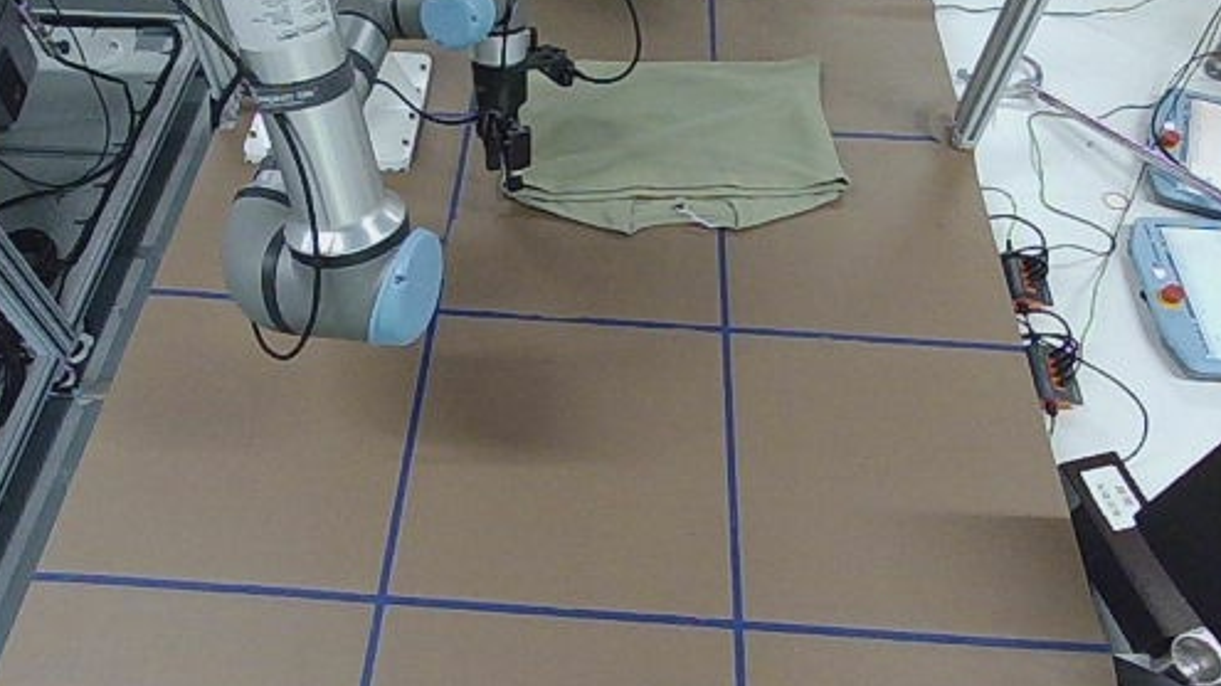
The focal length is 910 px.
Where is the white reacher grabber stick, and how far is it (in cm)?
(1128, 141), 157.7 cm
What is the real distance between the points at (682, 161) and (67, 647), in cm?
104.0
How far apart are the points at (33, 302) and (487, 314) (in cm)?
129.6
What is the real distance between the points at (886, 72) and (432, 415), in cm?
98.9
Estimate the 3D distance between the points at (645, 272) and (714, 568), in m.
0.440
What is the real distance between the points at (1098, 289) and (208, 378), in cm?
131.2
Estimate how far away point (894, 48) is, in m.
1.580
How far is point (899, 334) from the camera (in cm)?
123.6
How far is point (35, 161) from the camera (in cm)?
243.6
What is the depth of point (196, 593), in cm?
102.4
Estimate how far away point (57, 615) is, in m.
1.008
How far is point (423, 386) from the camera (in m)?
1.180
